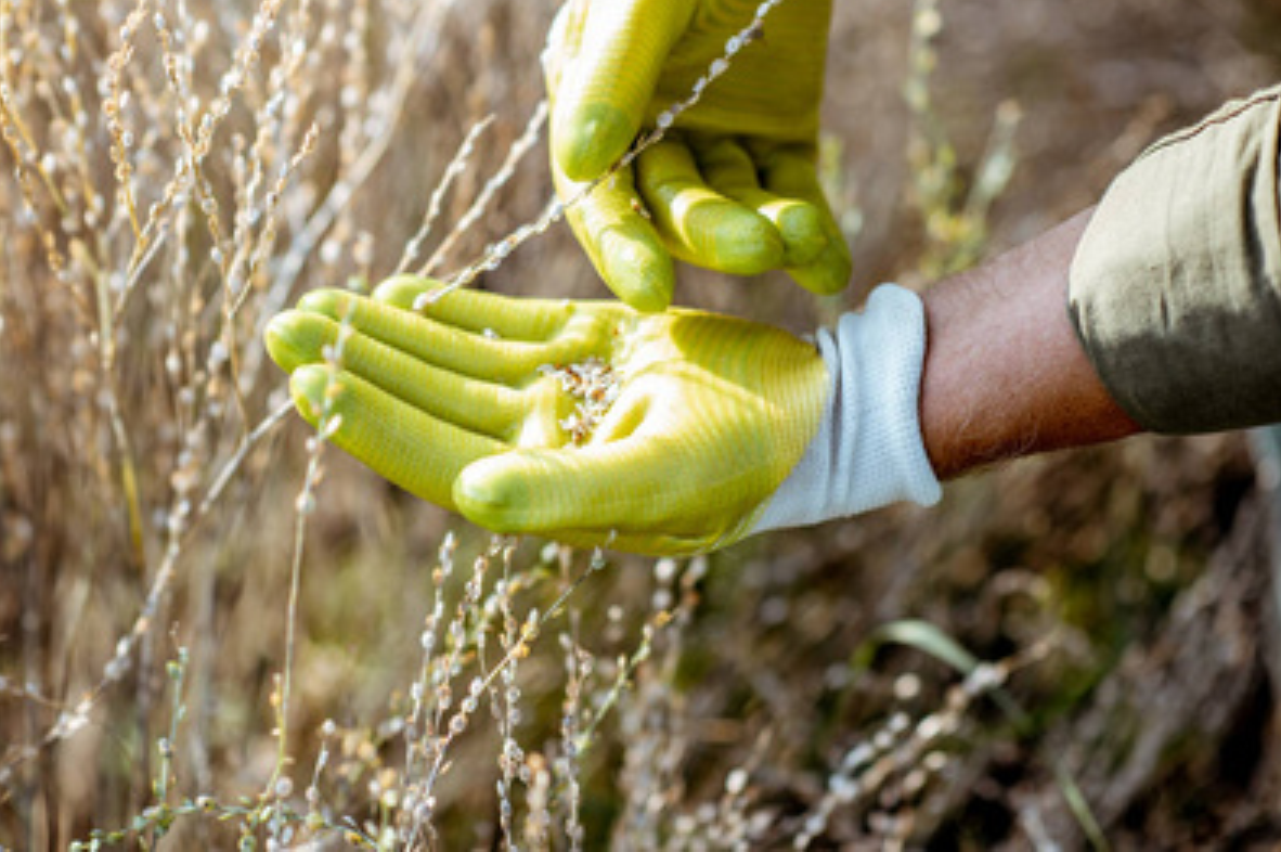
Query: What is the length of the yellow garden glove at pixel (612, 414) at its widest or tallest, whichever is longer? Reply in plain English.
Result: The longest measurement of the yellow garden glove at pixel (612, 414) is around 21.5 cm.
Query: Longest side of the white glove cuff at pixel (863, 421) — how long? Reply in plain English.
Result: In the real world, the longest dimension of the white glove cuff at pixel (863, 421) is about 8.4 cm.
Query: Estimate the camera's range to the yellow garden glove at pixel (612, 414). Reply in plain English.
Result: The distance between the lens and the yellow garden glove at pixel (612, 414) is 67.1 cm.
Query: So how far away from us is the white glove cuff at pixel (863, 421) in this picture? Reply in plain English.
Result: From the lens, the white glove cuff at pixel (863, 421) is about 68.0 cm away.
